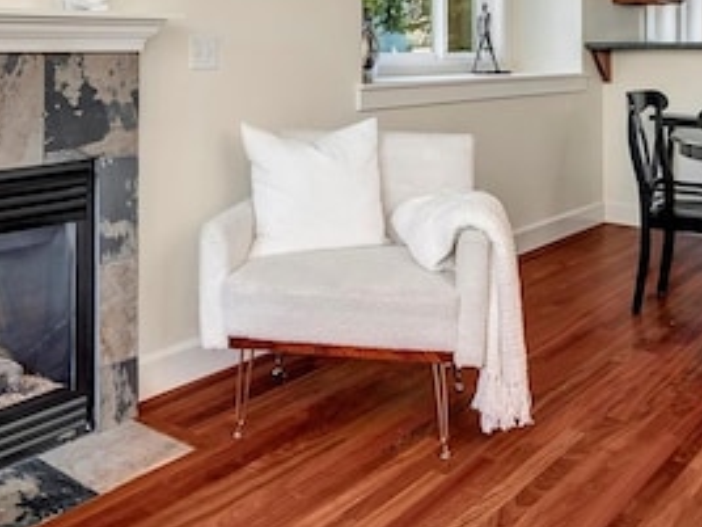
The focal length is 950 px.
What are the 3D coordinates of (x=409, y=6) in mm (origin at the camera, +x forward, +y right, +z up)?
(4984, 317, 1379)

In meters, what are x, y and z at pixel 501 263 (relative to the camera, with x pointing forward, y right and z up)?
(2.64, 0.42, 0.00)

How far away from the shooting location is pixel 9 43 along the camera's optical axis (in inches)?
95.4

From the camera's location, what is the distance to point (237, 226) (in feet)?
9.41

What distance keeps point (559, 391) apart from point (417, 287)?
79cm

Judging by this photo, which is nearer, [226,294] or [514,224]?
[226,294]

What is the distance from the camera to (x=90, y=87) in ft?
8.73

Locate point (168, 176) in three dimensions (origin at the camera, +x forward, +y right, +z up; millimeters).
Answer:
(3051, -586, 283)

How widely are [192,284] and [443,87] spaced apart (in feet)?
5.63

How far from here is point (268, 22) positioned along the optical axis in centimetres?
333

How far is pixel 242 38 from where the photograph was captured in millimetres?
3233

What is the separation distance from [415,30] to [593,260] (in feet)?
5.07

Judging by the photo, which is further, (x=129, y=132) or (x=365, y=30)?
(x=365, y=30)

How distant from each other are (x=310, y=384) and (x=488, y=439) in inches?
28.0

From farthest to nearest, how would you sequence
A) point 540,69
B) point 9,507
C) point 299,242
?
point 540,69
point 299,242
point 9,507

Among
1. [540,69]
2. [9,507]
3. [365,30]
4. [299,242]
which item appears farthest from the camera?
[540,69]

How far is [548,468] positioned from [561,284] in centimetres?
202

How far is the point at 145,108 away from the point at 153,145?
119 mm

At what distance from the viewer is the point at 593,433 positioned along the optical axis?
9.22 feet

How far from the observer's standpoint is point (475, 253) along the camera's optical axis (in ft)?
8.58

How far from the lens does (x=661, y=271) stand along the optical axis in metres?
4.38

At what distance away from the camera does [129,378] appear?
9.53 feet
